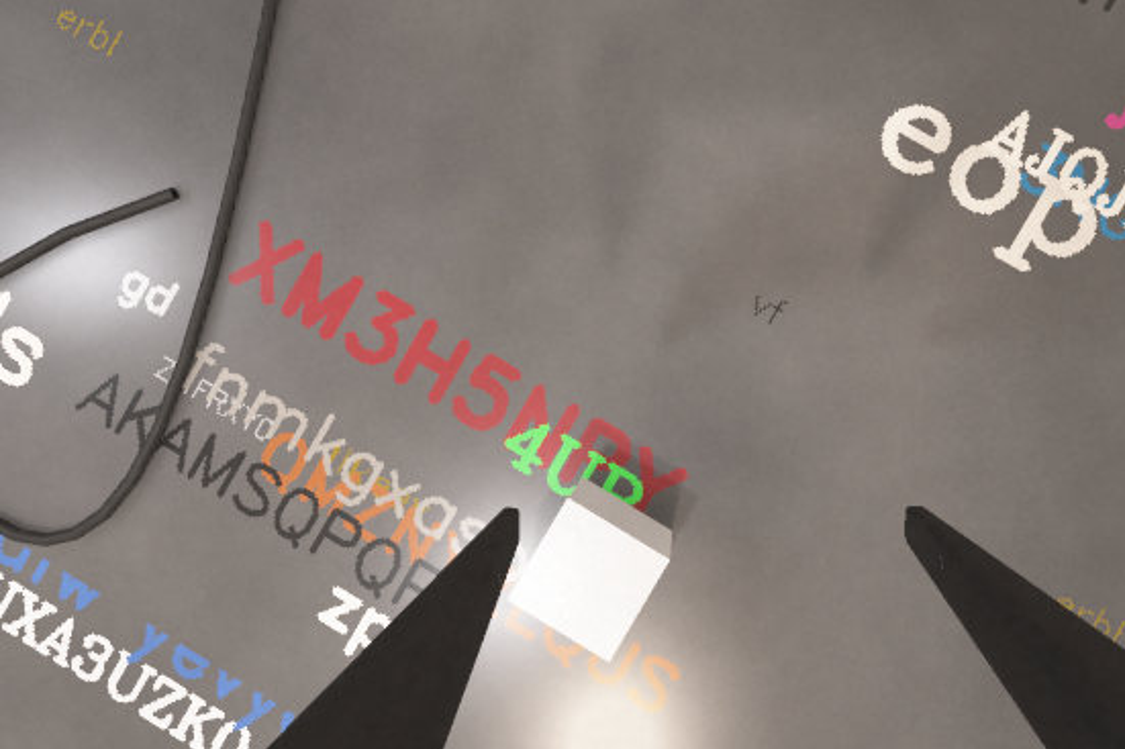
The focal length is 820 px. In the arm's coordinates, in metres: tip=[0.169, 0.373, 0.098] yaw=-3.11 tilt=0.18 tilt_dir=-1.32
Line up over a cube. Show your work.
Cube: at (595, 568)
Spot straight below the gripper: (702, 449)
Gap right in the image ≈ -0.028 m
Gap up in the image ≈ -0.026 m
Image right, in the arm's axes = (cos(yaw), sin(yaw)) = (cos(-3.11), sin(-3.11)) = (-1.000, -0.032)
Image up, in the arm's axes = (-sin(yaw), cos(yaw)) = (0.032, -1.000)
Move = gap right × image right + gap up × image up = -0.028 × (-1.000, -0.032) + (-0.026) × (0.032, -1.000) = (0.027, 0.027) m
New position = tip + move = (0.169, 0.373) + (0.027, 0.027) = (0.196, 0.400) m
Distance to move = √(0.027² + 0.027²) = 0.038 m
Lined up already (within 0.02 m)? 0.038 ≥ 0.02, so no
